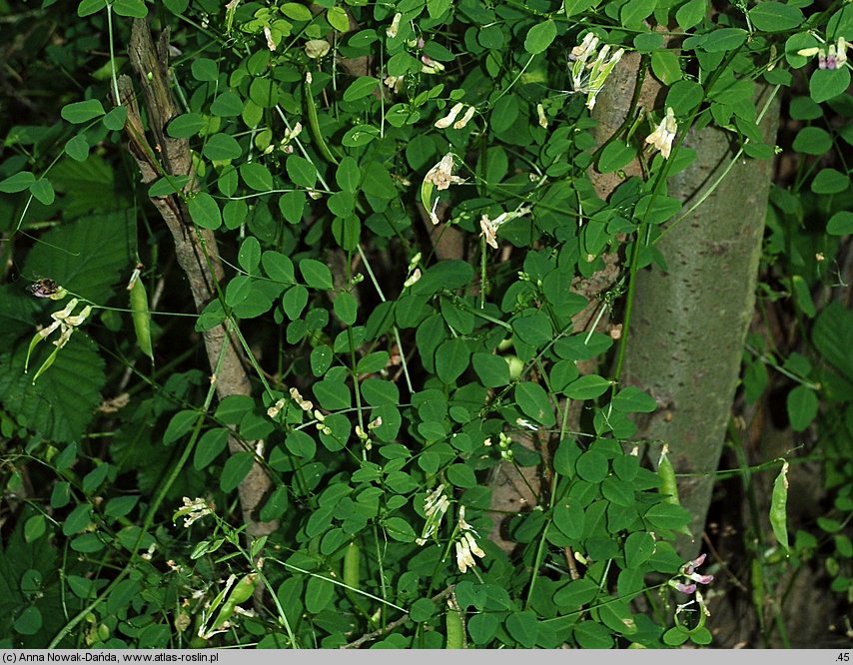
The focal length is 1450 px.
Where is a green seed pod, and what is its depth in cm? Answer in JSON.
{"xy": [780, 507], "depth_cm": 47.2}
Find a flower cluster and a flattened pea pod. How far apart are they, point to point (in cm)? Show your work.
Flower cluster: pixel (591, 67), depth ≈ 46.6 cm
Flattened pea pod: pixel (316, 123), depth ≈ 48.4 cm
Offset across the image ≈ 9.1 cm
Depth offset = 48.4 - 46.6 = 1.8 cm
Straight-line distance = √(offset across the image² + depth offset²) = √(9.1² + 1.8²) = 9.3 cm
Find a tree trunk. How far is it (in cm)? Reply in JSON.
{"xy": [702, 313], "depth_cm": 55.1}
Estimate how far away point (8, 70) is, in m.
0.713
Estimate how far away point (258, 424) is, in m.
0.512
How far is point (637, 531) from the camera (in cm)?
48.6
